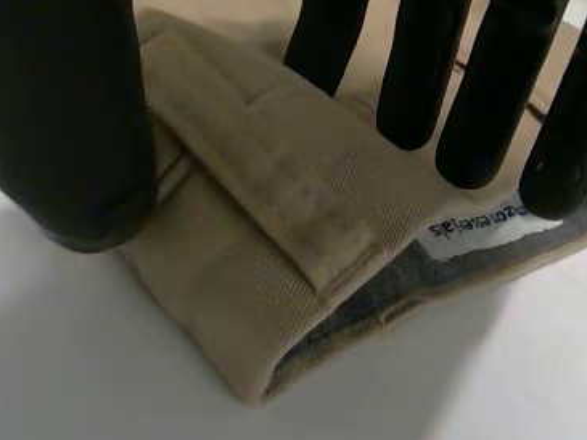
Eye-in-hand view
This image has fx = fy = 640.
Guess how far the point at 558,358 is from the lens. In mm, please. It's about 155mm away.
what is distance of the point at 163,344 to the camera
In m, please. Around 0.113m.
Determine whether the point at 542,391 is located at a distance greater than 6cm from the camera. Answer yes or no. Yes.
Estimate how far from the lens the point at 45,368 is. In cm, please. Depth: 10.4cm.
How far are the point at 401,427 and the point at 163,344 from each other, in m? About 0.048m, straight-line.
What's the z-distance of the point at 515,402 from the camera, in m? I'd estimate 0.137m.
